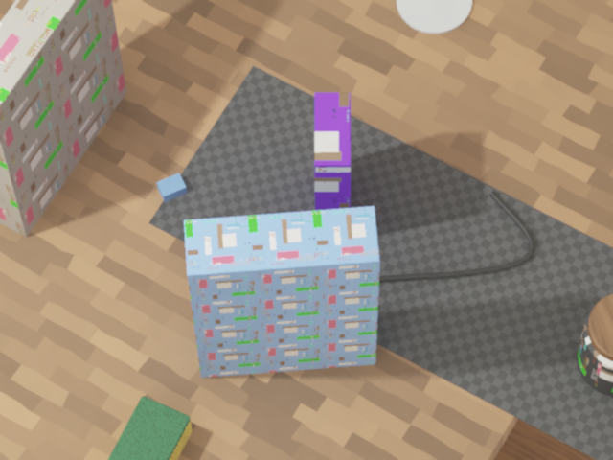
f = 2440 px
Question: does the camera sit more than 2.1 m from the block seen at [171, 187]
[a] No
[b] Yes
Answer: [b] Yes

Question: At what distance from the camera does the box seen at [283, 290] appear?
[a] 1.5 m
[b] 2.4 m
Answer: [b] 2.4 m

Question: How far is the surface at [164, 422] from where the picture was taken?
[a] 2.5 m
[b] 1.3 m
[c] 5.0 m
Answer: [a] 2.5 m

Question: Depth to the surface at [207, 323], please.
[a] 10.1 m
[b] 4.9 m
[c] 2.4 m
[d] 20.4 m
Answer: [c] 2.4 m

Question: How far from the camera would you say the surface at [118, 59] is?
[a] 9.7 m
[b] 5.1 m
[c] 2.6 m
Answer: [c] 2.6 m

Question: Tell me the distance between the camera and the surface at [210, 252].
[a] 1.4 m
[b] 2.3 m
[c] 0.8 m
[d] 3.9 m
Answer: [b] 2.3 m

